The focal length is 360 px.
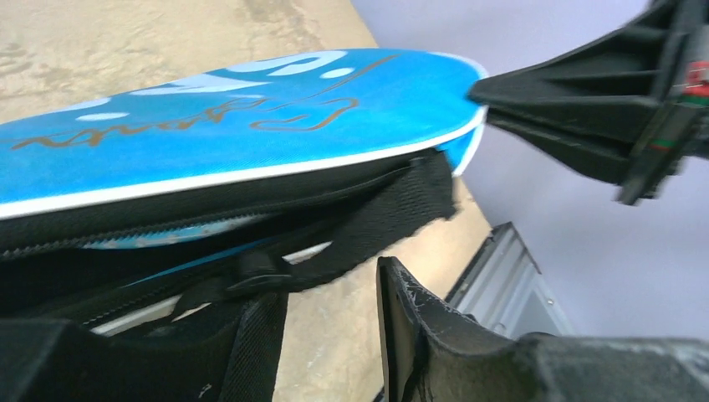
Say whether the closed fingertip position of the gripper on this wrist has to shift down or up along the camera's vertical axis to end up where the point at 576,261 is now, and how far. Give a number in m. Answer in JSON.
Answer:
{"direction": "down", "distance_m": 0.061}

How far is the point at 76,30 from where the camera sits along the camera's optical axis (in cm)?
27.8

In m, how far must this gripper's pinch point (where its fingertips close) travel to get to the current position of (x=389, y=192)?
0.04

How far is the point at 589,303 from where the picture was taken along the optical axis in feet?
1.80

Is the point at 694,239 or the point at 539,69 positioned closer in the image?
the point at 539,69

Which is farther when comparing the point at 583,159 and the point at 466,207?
the point at 466,207

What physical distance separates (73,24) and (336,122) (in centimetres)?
27.4

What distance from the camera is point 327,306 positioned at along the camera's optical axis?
1.101 feet

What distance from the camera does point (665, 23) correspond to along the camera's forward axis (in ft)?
0.59

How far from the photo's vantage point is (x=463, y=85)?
0.20 m

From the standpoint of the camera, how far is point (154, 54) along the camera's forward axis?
12.20 inches

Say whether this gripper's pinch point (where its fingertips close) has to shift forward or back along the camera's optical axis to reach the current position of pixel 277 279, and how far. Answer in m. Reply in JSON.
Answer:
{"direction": "back", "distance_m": 0.043}

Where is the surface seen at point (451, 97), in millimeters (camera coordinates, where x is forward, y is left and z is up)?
(188, -48, 56)

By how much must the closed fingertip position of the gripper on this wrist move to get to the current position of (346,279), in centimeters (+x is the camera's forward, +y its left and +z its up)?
(21.0, 0.6, -4.9)

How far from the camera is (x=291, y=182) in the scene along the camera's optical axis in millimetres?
110

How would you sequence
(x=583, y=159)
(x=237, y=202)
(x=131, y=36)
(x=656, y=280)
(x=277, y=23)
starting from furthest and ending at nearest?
(x=656, y=280) → (x=277, y=23) → (x=131, y=36) → (x=583, y=159) → (x=237, y=202)

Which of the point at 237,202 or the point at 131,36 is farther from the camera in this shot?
the point at 131,36

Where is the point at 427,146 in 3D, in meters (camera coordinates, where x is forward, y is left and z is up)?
(0.141, -0.027, 0.023)

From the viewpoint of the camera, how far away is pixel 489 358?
1.59 inches

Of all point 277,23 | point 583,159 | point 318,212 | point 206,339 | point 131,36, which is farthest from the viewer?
point 277,23

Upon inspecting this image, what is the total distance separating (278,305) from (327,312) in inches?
9.23

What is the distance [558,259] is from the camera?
0.55m

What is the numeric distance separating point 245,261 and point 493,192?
51.6 centimetres

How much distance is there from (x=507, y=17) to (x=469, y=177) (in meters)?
0.23

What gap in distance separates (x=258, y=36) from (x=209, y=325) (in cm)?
38.2

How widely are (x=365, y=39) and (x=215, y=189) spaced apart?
1.528 ft

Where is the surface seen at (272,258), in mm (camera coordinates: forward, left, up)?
(112, 27, -17)
